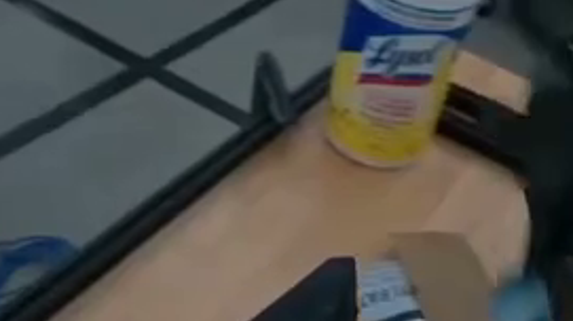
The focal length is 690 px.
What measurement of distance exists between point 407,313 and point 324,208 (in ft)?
0.432

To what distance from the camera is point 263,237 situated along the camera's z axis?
581 mm

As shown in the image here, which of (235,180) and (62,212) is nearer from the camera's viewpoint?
(235,180)

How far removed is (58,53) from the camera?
87.67 inches

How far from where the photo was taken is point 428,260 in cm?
56.9

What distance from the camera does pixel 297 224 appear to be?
1.956 feet

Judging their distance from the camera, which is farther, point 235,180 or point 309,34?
point 309,34

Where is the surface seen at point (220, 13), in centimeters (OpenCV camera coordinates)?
(-22.5, -52.9, 253.9)

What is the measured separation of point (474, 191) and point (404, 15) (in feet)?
0.671

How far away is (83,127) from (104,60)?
13.27 inches

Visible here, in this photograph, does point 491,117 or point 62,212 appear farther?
point 62,212

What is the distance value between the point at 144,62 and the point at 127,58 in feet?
0.183

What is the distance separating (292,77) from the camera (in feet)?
7.557

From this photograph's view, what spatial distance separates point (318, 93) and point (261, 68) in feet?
0.208

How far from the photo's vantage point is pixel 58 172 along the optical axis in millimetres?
1838

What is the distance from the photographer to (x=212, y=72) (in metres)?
2.260

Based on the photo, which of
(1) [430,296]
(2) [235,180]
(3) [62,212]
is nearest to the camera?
(1) [430,296]

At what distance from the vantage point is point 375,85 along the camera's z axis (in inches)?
23.49

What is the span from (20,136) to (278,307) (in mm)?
1963

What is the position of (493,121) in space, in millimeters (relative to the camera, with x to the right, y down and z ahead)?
(226, -43, 721)

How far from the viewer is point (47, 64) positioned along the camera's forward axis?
7.125 ft

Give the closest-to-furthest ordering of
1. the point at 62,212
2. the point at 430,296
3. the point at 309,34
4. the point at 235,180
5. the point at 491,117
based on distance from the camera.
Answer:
the point at 430,296 < the point at 235,180 < the point at 491,117 < the point at 62,212 < the point at 309,34

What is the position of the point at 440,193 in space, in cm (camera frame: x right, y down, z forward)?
(15.0, 3.2, 65.0)
